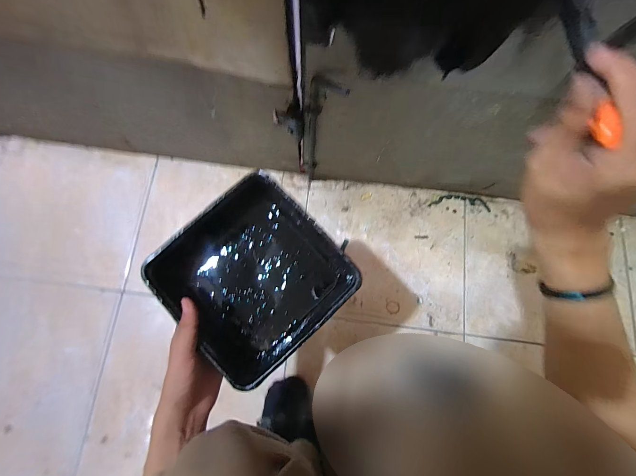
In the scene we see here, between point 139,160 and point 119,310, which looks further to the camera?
point 139,160

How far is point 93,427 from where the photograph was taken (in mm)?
629

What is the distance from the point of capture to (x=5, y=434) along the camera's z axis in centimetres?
63.7

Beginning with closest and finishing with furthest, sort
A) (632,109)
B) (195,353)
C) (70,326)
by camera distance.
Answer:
(632,109) → (195,353) → (70,326)

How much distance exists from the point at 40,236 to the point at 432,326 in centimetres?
100.1

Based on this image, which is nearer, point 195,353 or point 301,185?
point 195,353

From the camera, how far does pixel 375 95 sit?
0.445m

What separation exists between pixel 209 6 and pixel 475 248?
0.729 m

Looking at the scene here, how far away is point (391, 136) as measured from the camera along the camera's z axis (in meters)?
0.569

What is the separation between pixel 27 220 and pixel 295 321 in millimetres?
797

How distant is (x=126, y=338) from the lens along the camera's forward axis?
677 mm

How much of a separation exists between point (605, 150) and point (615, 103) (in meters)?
0.030

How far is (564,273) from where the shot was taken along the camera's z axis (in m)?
0.269

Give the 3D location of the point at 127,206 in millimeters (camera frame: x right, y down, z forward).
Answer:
(-488, -81, 738)

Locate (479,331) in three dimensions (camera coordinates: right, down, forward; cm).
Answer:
(37.4, 21.8, 70.0)

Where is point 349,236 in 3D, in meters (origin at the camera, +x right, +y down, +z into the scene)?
(0.076, -0.004, 0.730)

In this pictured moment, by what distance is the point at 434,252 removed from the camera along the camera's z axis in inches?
29.04

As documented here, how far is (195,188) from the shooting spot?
2.393 ft

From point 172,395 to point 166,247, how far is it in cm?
16.7

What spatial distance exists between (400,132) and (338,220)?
0.868 feet

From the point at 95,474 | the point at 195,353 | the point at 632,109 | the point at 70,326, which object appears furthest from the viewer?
the point at 70,326

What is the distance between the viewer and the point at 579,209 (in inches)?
9.32
